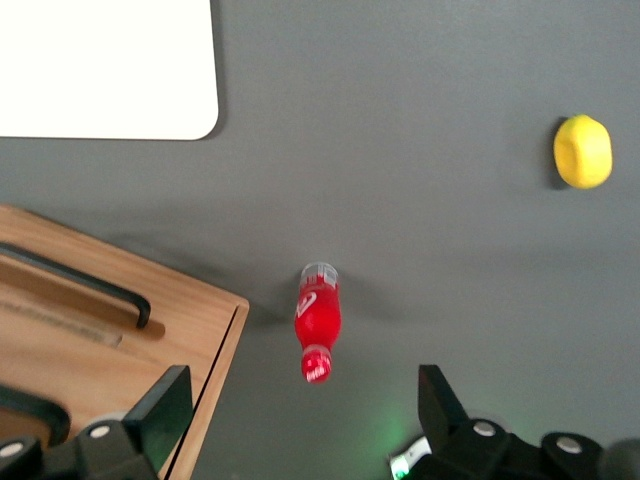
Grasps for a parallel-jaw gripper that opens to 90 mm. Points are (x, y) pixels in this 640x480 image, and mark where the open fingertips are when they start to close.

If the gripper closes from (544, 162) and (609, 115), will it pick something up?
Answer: Yes

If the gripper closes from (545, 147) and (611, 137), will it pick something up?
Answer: Yes

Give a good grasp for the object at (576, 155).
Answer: [[542, 150], [614, 149]]

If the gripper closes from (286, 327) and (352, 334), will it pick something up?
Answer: No

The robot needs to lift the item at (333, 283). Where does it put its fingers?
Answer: [[290, 344], [342, 350]]

